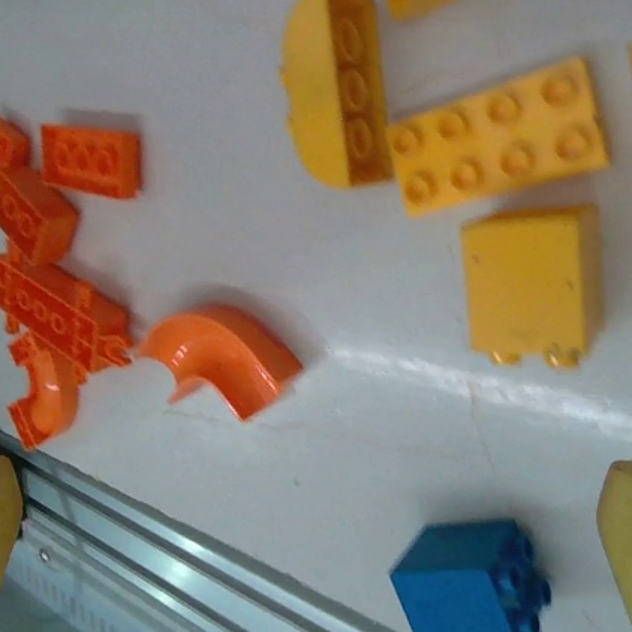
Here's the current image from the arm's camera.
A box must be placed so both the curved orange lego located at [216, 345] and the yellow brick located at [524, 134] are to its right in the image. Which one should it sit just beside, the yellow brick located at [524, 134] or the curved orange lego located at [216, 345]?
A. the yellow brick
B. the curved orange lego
B
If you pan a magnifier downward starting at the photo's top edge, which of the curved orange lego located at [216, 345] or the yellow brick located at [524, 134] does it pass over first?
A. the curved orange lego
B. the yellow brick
B
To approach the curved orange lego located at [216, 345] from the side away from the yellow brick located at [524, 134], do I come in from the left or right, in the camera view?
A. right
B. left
B
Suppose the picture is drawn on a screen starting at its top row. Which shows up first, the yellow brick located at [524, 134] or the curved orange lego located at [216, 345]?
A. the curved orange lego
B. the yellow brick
B
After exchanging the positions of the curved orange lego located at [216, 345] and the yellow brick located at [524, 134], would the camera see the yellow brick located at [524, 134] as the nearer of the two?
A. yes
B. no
B
